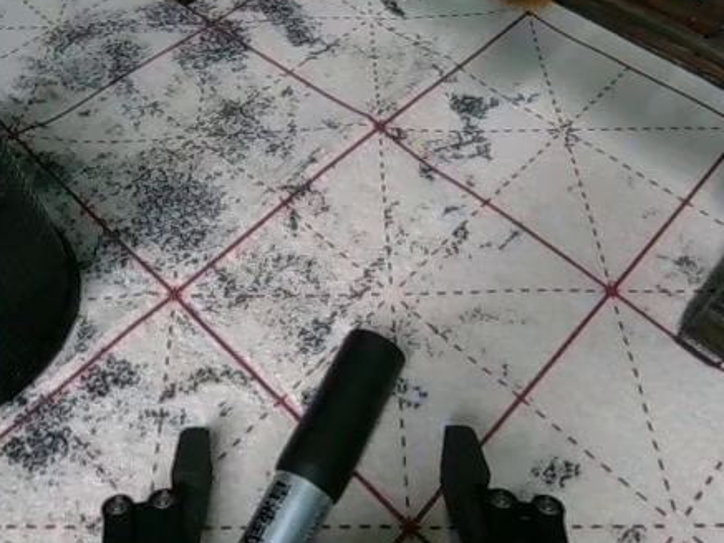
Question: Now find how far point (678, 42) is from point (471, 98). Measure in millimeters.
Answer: 80 mm.

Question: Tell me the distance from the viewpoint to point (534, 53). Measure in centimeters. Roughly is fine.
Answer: 28 cm.

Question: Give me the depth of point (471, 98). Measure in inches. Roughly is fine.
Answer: 10 in.

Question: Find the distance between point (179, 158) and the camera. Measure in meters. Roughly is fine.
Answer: 0.24 m.

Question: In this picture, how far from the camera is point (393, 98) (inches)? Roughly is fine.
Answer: 10 in.

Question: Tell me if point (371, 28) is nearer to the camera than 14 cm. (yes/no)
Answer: No.

